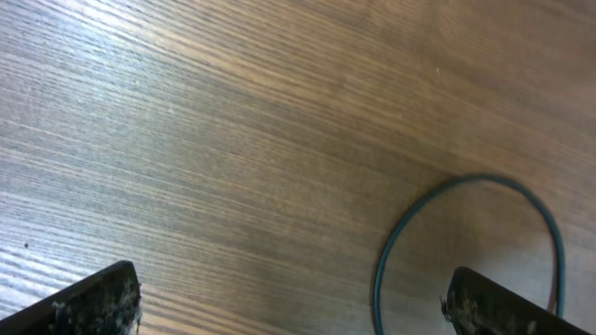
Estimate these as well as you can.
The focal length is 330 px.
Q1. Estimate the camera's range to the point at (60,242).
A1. 172 mm

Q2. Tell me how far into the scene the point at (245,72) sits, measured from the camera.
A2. 173 mm

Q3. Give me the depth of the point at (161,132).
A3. 171 mm

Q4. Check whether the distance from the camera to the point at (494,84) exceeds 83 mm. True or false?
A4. True

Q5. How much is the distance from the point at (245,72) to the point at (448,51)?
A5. 115 mm

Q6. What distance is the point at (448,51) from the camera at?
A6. 184 mm

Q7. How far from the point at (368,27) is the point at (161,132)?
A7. 125 mm

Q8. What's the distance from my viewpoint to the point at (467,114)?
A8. 189 mm

